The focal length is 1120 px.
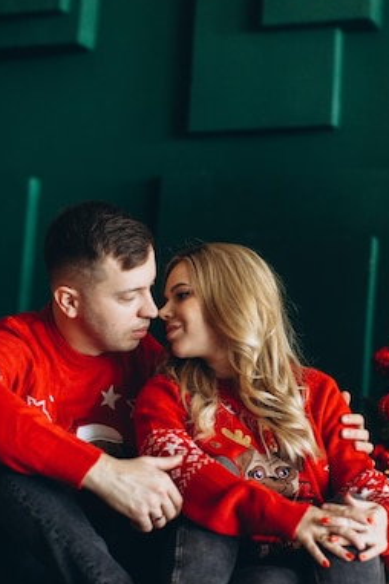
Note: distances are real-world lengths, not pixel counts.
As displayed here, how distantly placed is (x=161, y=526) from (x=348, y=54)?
2.30 m

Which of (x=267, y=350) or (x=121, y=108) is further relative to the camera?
(x=121, y=108)

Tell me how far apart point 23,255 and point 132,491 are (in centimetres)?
246

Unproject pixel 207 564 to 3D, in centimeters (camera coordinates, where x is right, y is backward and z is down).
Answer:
(2, -182, 44)

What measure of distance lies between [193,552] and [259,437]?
1.10 ft

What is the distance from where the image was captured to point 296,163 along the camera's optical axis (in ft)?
12.5

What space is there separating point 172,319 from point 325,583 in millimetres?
633

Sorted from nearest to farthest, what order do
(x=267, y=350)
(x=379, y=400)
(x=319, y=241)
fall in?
(x=267, y=350) < (x=379, y=400) < (x=319, y=241)

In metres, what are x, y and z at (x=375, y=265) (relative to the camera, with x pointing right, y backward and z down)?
(0.59, -3.61, -0.08)

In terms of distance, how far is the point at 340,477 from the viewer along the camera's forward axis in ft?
6.89

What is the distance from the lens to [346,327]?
143 inches

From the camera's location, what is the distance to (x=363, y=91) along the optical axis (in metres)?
3.75

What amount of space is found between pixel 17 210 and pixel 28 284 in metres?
0.28

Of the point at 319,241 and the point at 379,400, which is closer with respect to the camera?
the point at 379,400

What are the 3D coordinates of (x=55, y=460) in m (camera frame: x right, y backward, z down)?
(-0.24, -1.90, 0.29)

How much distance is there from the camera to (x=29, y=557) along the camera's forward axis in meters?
2.06

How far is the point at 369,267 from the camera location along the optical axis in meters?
3.59

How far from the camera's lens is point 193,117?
12.9ft

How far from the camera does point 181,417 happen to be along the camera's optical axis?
2.09 m

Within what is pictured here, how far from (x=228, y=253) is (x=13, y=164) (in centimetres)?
228

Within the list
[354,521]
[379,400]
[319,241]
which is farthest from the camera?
[319,241]

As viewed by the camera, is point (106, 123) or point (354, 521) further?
point (106, 123)

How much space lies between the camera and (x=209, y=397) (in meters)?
2.14
